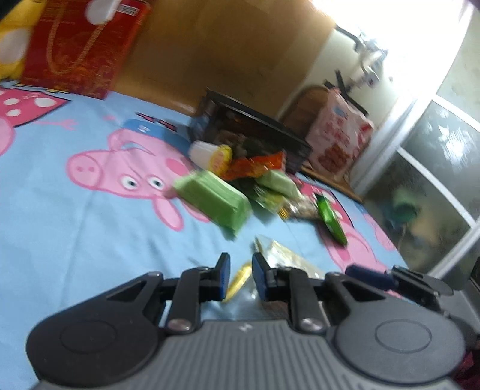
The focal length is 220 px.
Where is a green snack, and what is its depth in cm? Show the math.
Location: (204, 190)
Edge pixels: (185, 176), (246, 220)
Apparent span = √((246 - 185)² + (220 - 176)²) = 75 px
Real span ≈ 8.0 cm
Depth = focal length × real span / apparent span = 220 × 8.0 / 75 = 23.5 cm
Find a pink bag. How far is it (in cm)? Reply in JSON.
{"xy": [340, 132], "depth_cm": 53.2}
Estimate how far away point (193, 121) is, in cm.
37.0
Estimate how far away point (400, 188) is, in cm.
65.6
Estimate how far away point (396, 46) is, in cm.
47.1
